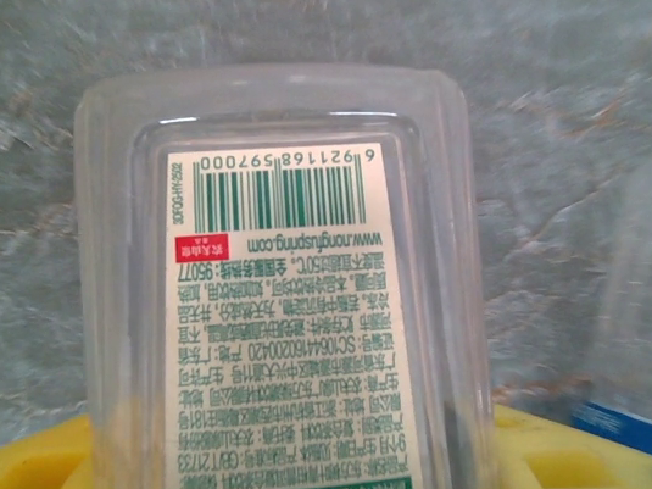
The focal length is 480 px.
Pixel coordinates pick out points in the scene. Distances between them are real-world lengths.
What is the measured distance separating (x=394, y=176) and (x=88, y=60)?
12.2 cm

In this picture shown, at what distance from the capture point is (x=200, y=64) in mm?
149

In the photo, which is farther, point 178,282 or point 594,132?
point 594,132

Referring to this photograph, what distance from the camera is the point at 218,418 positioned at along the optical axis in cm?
6.1

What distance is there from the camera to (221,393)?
0.201 feet

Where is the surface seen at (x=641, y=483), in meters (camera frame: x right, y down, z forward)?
(0.040, 0.030, 0.061)

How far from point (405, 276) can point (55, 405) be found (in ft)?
0.39

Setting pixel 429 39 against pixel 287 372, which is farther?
pixel 429 39

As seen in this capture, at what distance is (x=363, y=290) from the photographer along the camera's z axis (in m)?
0.07

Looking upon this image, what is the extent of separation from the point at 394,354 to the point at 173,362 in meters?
0.03

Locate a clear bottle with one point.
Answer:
[280,268]

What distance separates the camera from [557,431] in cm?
7.5

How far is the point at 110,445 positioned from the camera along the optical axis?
6.1 cm

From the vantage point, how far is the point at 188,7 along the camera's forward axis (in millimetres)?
151

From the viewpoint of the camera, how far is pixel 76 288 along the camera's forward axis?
138 millimetres

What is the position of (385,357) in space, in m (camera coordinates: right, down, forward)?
(0.008, 0.015, 0.064)

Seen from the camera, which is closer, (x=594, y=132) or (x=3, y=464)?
(x=3, y=464)

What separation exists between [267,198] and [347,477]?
0.04 m
